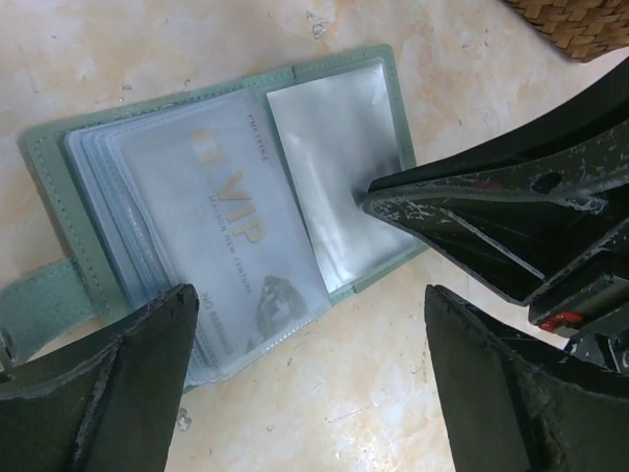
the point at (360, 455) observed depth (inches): 9
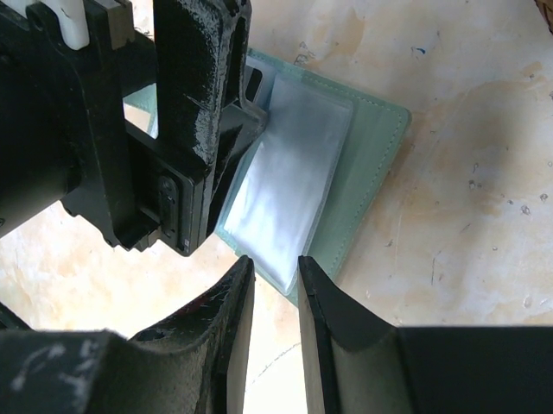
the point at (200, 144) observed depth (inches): 4
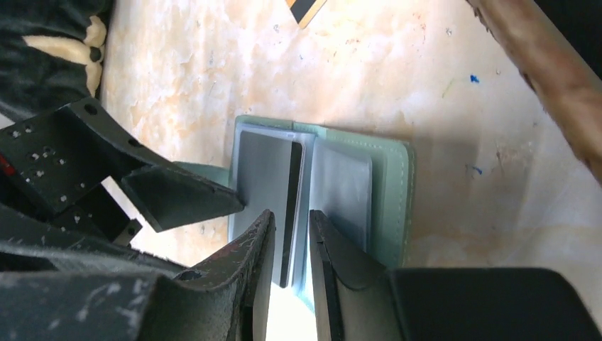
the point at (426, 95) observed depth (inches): 5
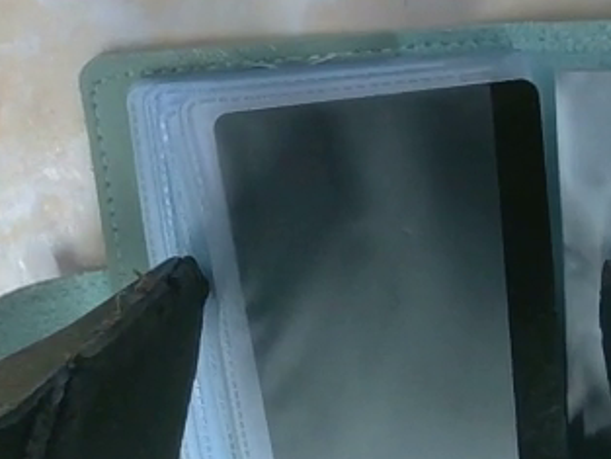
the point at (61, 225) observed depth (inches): 7
